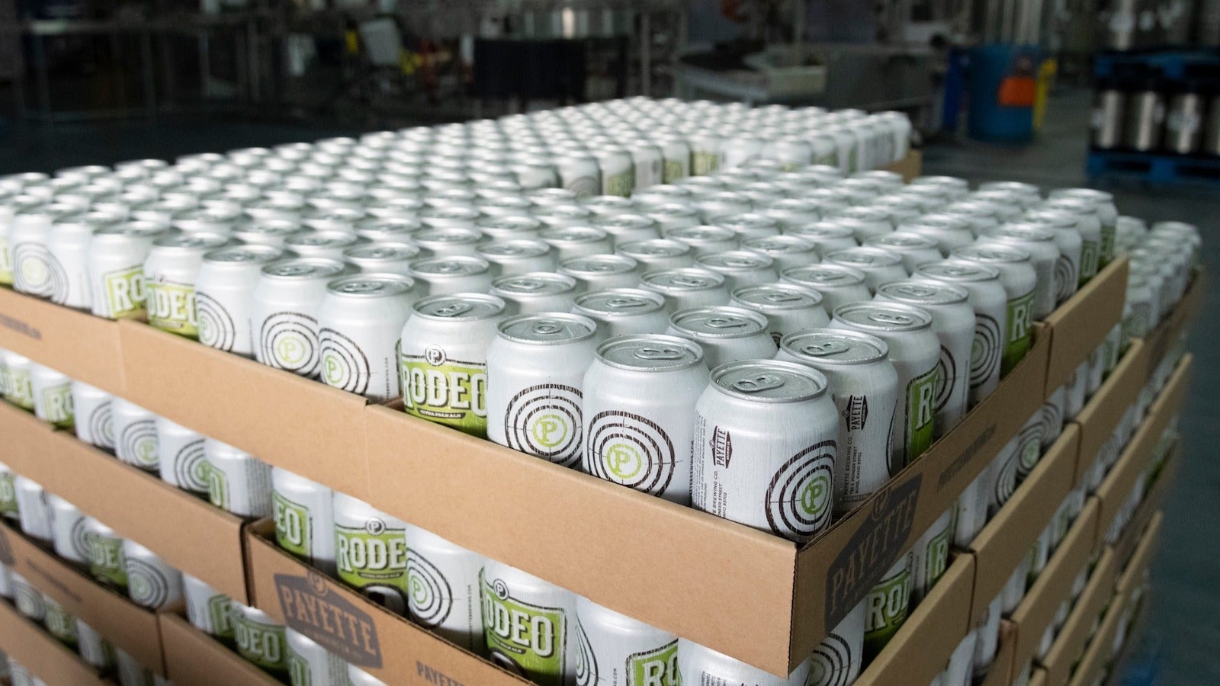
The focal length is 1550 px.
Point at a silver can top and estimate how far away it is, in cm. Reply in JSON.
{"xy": [768, 381], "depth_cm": 79.1}
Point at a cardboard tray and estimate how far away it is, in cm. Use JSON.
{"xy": [675, 536], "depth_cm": 76.2}
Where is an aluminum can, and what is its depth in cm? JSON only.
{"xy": [854, 405], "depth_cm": 80.7}
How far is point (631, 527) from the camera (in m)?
0.777
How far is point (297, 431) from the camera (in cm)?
94.1
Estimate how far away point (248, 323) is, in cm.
99.6
